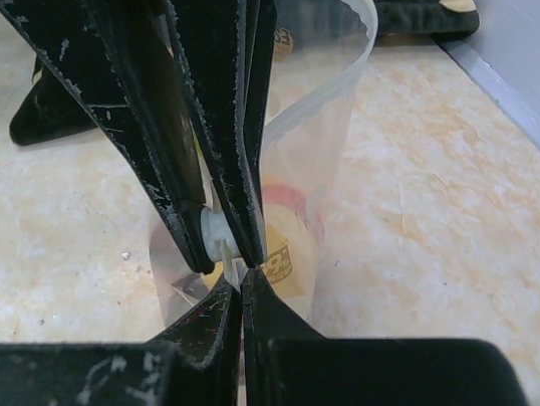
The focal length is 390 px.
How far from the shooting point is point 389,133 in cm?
51.6

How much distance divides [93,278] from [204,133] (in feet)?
1.051

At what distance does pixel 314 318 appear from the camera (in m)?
0.358

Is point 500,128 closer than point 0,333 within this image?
No

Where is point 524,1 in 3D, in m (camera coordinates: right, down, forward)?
(0.347, -0.275, 0.558)

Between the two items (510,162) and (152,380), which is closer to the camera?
(152,380)

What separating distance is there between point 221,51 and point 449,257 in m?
0.404

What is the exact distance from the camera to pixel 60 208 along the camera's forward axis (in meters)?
0.392

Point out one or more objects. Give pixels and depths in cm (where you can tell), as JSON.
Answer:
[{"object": "zipper", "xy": [218, 234], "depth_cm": 10.2}, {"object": "clear bag", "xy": [329, 124]}]

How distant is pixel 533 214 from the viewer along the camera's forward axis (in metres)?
0.465

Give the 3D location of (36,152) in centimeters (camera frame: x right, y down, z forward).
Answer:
(-26.2, -5.7, 43.0)

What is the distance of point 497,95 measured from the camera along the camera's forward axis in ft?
1.955

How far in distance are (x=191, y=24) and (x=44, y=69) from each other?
43.0 centimetres

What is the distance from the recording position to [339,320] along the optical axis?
0.360 m

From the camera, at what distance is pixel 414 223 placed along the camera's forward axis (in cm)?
43.5

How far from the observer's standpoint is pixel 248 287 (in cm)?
11.5

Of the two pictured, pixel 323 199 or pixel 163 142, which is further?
pixel 323 199

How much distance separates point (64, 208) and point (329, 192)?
28.0cm
